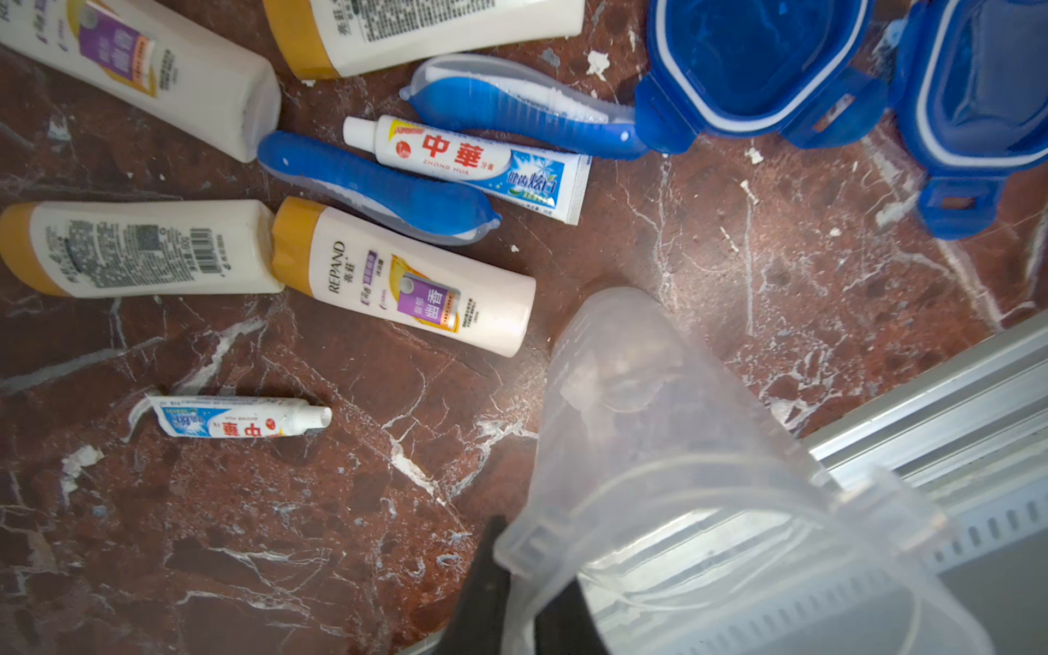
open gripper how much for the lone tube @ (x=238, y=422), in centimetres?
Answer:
Around 2.2cm, I'd say.
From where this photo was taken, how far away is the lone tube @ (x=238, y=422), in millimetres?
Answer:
Roughly 203mm from the viewpoint.
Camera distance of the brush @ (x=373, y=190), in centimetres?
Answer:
It's 16.4cm away.
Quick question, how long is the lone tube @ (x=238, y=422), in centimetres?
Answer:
10.4cm or so.
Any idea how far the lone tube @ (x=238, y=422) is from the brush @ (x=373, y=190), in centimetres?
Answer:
I get 14.5cm.
